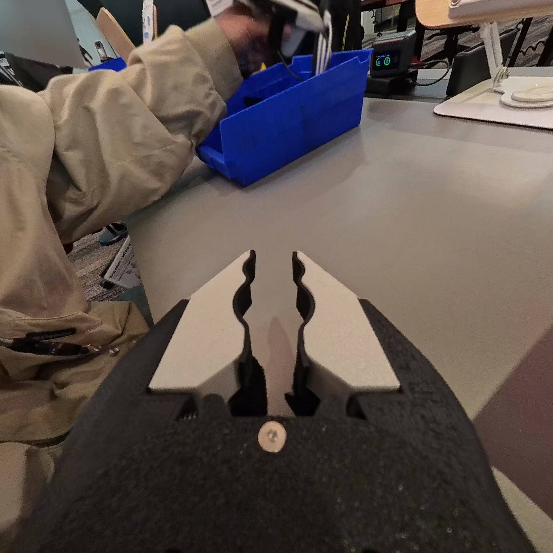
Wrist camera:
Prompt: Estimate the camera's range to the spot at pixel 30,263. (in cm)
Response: Roughly 24.3 cm

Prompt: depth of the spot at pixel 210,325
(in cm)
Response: Roughly 8.2 cm

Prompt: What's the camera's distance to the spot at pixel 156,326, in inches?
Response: Roughly 3.2 in

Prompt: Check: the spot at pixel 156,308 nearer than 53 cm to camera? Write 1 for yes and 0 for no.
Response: 1

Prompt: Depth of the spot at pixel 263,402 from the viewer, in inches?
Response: Roughly 6.6 in

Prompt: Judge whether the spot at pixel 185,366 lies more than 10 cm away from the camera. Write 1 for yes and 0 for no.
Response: 0

